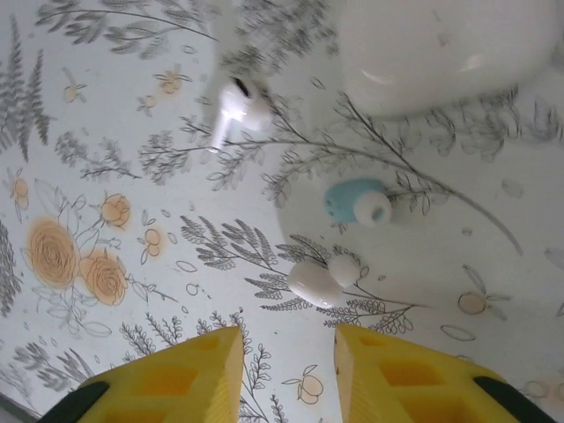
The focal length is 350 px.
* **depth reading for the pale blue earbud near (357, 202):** 116 mm
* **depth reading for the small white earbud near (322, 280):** 130 mm
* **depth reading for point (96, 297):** 187 mm
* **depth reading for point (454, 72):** 98 mm
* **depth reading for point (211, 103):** 148 mm
